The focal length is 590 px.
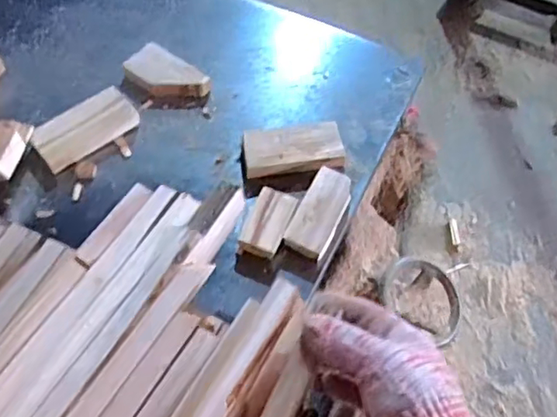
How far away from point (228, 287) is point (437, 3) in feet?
6.30

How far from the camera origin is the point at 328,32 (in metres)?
0.76

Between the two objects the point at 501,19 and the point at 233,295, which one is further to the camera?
the point at 501,19

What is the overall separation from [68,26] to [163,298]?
0.46m

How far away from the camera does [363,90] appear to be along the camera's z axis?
698 mm

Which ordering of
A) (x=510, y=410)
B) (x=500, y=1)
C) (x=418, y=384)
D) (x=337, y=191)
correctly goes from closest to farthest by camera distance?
(x=418, y=384) → (x=337, y=191) → (x=510, y=410) → (x=500, y=1)

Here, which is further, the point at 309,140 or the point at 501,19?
the point at 501,19

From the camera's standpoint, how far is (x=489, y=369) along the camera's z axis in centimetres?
140.5

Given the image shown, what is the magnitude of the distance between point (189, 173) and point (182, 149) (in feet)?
0.11

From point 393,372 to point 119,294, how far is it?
7.93 inches

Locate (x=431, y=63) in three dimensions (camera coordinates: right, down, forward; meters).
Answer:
(0.517, -0.488, 2.000)

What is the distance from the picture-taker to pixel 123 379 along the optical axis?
1.314 feet

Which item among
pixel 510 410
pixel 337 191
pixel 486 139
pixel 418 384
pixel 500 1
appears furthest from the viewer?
pixel 500 1

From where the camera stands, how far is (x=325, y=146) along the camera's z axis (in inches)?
24.37

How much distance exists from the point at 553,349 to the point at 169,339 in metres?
1.31

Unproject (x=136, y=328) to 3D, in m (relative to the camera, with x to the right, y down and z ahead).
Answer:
(-0.100, 0.085, 0.418)

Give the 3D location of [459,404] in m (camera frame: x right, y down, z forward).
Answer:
(0.111, 0.120, 0.363)

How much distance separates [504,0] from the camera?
2.12m

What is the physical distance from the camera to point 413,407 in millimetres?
349

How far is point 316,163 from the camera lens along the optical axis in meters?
0.62

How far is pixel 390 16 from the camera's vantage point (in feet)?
6.99

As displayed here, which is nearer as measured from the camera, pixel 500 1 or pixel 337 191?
pixel 337 191

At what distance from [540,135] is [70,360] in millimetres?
1747
